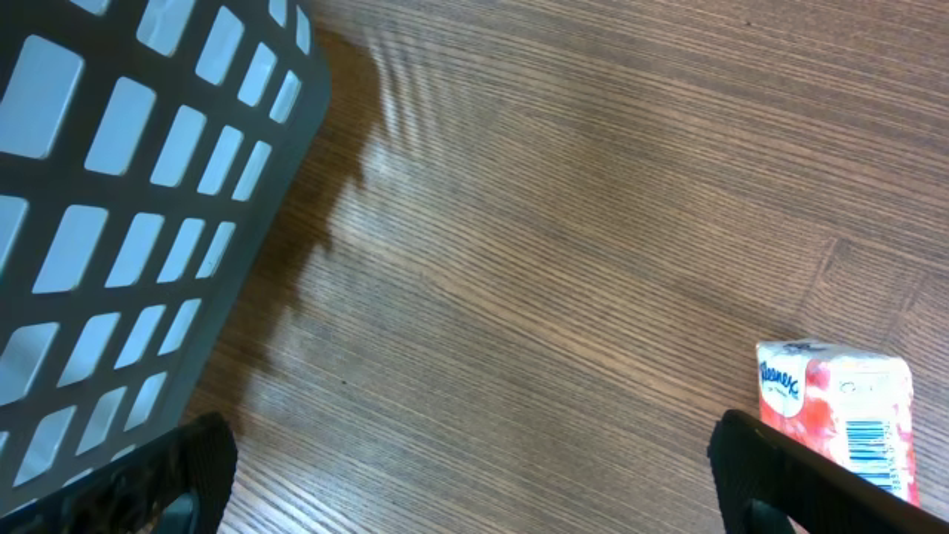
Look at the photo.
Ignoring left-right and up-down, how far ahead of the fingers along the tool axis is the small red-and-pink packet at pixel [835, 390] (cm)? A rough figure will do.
Roughly 6 cm
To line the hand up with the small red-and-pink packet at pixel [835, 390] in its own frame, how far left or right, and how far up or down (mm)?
Right: 124 mm, down: 37 mm
